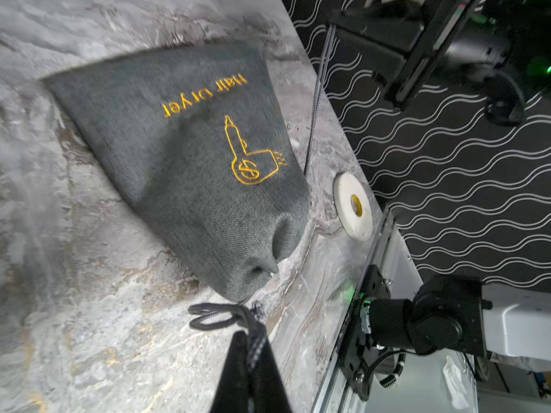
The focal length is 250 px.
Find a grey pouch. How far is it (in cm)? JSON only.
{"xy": [176, 116], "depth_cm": 21.7}
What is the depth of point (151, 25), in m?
0.261
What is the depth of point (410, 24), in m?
0.222
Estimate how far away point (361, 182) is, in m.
0.528
